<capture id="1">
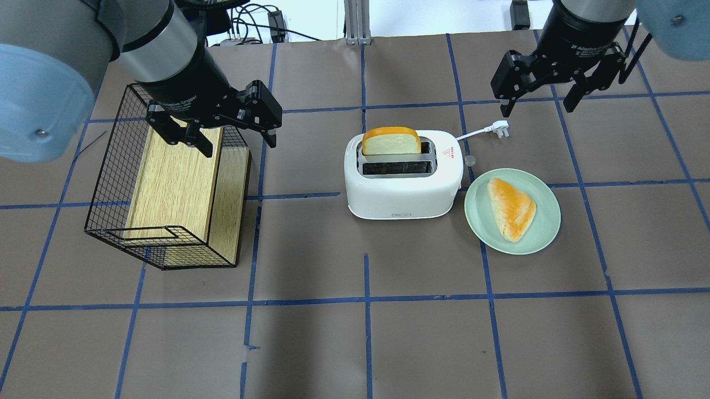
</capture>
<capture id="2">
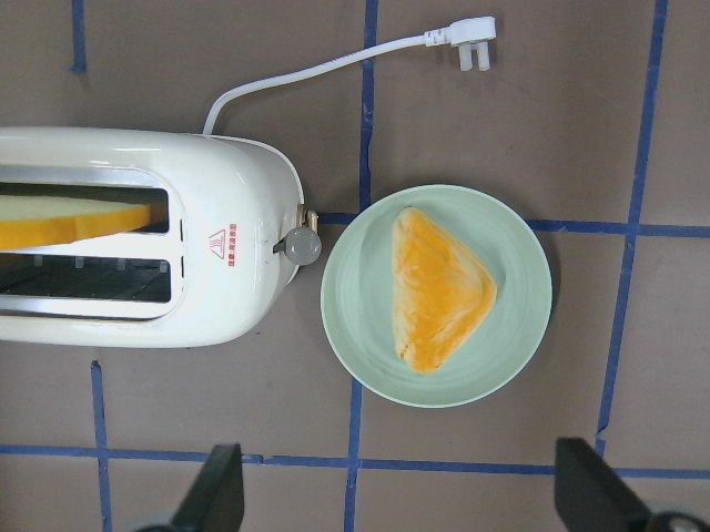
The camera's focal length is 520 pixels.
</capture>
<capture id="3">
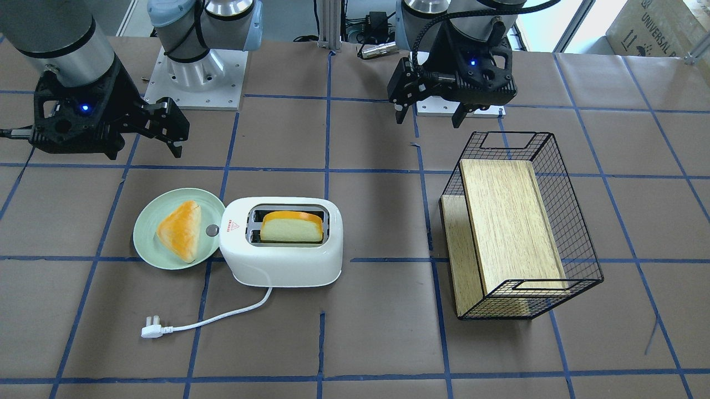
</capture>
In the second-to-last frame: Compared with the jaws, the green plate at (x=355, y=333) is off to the left.
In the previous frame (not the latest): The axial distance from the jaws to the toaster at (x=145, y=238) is 0.147 m.
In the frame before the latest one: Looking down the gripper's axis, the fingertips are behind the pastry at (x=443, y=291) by 0.257 m.
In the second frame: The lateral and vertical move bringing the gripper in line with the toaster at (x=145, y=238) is 0.135 m left and 0.058 m up.
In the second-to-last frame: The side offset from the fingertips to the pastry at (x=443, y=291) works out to 0.056 m right.
